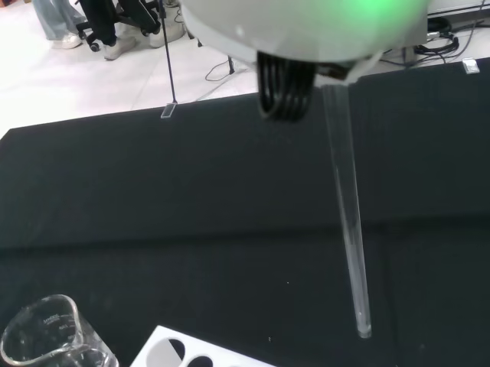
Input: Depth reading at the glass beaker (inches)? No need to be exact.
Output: 17 in
